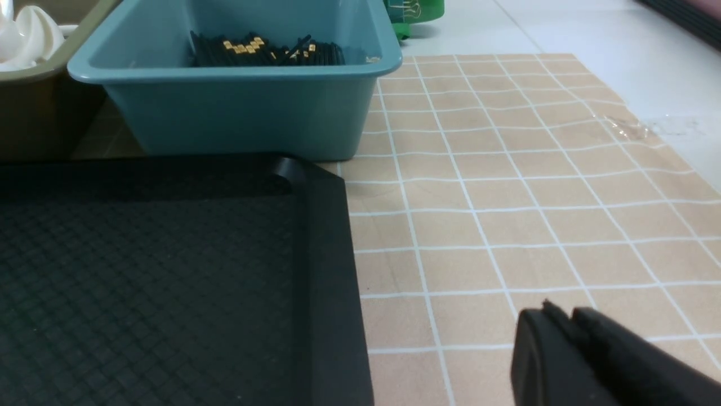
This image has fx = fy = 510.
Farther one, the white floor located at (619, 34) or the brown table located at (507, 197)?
The white floor is further.
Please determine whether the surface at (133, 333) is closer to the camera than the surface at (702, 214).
yes
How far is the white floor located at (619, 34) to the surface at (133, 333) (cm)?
The distance is about 63.4 centimetres.
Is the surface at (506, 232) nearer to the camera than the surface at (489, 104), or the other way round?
Going with the surface at (506, 232).
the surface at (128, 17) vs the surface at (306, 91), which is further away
The surface at (128, 17) is farther.
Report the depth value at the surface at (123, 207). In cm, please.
That's 36.5 centimetres.
